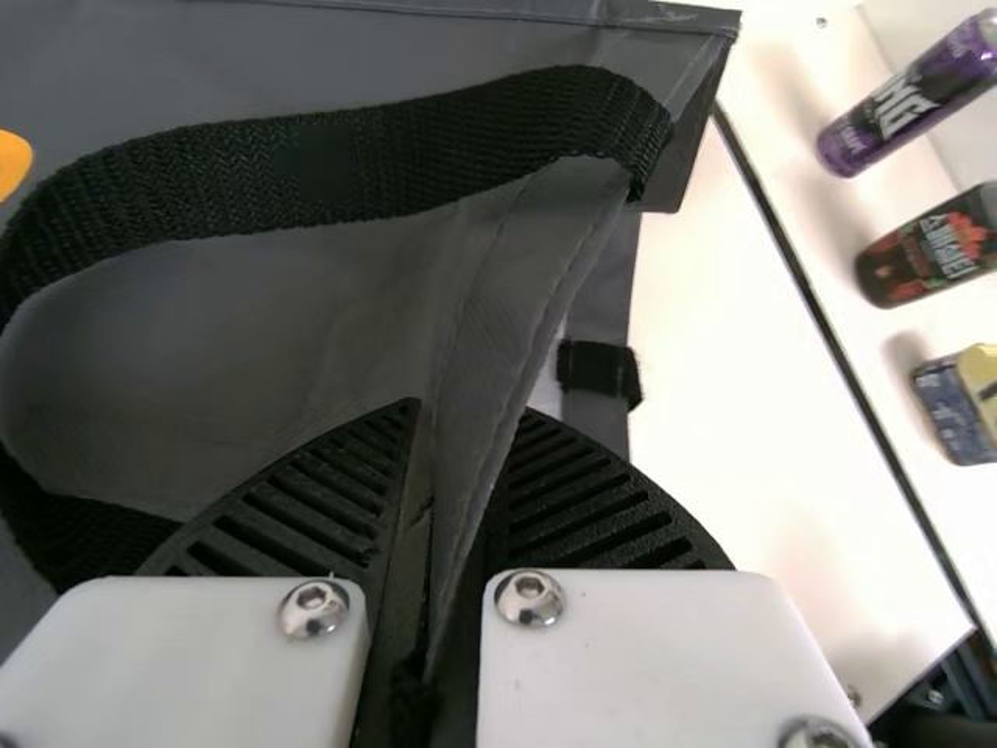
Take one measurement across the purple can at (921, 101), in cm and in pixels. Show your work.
True size ≈ 5.2 cm
Endpoints: (900, 73), (936, 122)
Size in the image = √((936 − 900)² + (122 − 73)²) = 61 px
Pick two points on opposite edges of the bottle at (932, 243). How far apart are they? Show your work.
True size ≈ 6.1 cm
Endpoints: (919, 216), (953, 283)
Size in the image = √((953 − 919)² + (283 − 216)²) = 75 px
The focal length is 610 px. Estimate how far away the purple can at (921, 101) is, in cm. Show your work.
Distance from the camera = focal length × true size / size in the image = 610 × 5.2 / 61 = 52.0 cm
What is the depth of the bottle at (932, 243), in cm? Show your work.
Distance from the camera = focal length × true size / size in the image = 610 × 6.1 / 75 = 49.6 cm
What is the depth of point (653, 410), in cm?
42.5
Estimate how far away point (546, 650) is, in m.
0.064
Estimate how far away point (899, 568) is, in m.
0.466
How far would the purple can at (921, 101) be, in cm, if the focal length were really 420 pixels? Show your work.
Distance from the camera = focal length × true size / size in the image = 420 × 5.2 / 61 = 35.8 cm
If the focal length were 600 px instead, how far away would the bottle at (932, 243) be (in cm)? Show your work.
Distance from the camera = focal length × true size / size in the image = 600 × 6.1 / 75 = 48.8 cm
